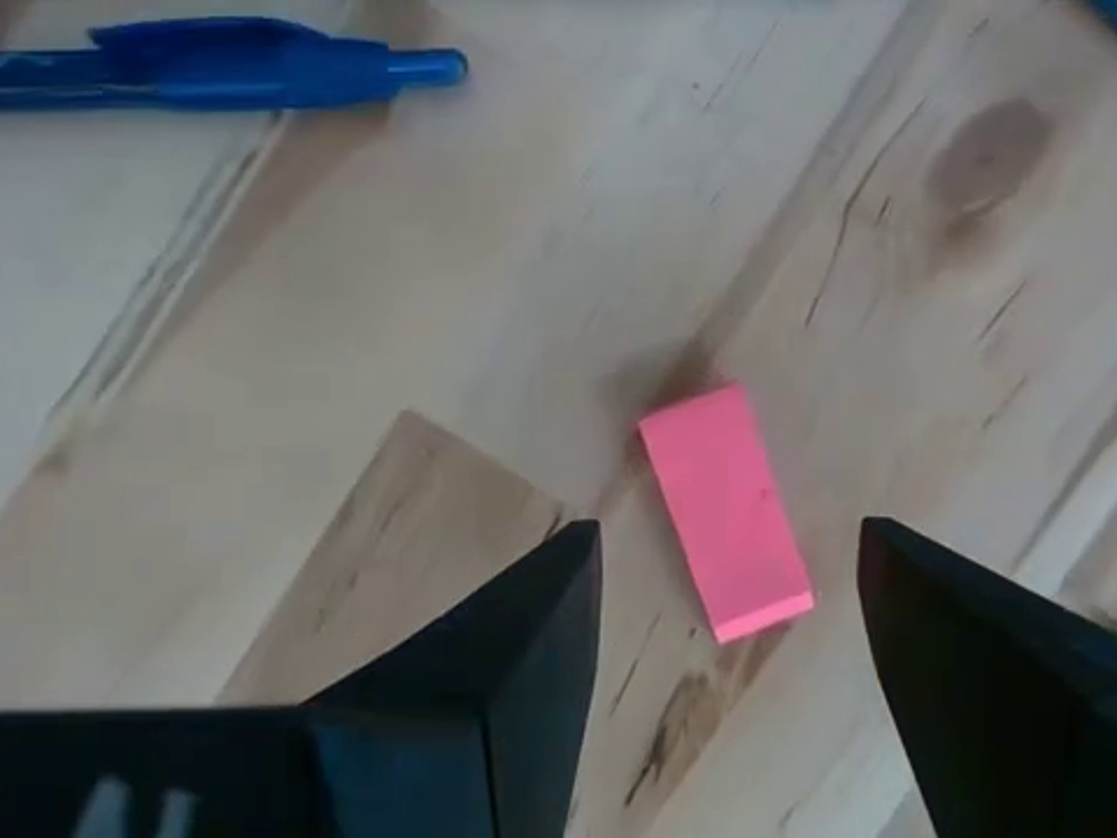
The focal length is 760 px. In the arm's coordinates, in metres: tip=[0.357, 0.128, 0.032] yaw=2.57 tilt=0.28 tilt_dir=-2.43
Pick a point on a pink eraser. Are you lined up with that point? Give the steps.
Pink eraser: at (703, 441)
Spot straight below the gripper: (705, 502)
Offset right in the picture: about 0.000 m
Offset up in the picture: about 0.012 m
Picture right, in the arm's axes = (cos(yaw), sin(yaw)) = (cos(2.57), sin(2.57)) = (-0.841, 0.541)
Picture up, in the arm's axes = (-sin(yaw), cos(yaw)) = (-0.541, -0.841)
Move = offset right * picture right + offset up * picture up = 0.000 * (-0.841, 0.541) + 0.012 * (-0.541, -0.841) = (-0.006, -0.010) m
New position = tip + move = (0.357, 0.128) + (-0.006, -0.010) = (0.351, 0.118) m
Distance to move = sqrt((-0.006)^2 + (-0.010)^2) = 0.012 m
Lined up (within 0.02 m)? 0.012 < 0.02, so yes
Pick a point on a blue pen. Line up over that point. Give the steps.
Blue pen: at (205, 61)
Spot straight below the gripper: (705, 502)
Offset right in the picture: about -0.085 m
Offset up in the picture: about 0.076 m
Picture right, in the arm's axes = (cos(yaw), sin(yaw)) = (cos(2.57), sin(2.57)) = (-0.841, 0.541)
Picture up, in the arm's axes = (-sin(yaw), cos(yaw)) = (-0.541, -0.841)
Move = offset right * picture right + offset up * picture up = -0.085 * (-0.841, 0.541) + 0.076 * (-0.541, -0.841) = (0.030, -0.110) m
New position = tip + move = (0.357, 0.128) + (0.030, -0.110) = (0.387, 0.018) m
Distance to move = sqrt(0.030^2 + (-0.110)^2) = 0.114 m
Lined up before the move (within 0.02 m)? 0.114 >= 0.02, so no
